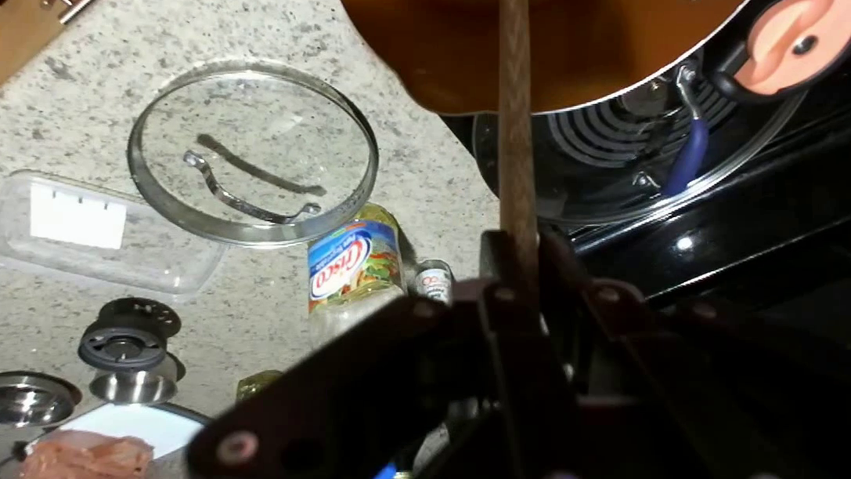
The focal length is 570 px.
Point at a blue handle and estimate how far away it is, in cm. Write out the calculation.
Location: (686, 165)
Edge pixels: (673, 195), (705, 122)
Size in pixels = sqrt((705 - 673)^2 + (195 - 122)^2) = 80 px
Real size ≈ 6.5 cm
Distance = focal length * real size / size in pixels = 570 * 6.5 / 80 = 46.3 cm
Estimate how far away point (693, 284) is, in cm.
57.7
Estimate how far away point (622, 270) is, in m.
0.62
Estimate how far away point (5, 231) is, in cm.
59.9
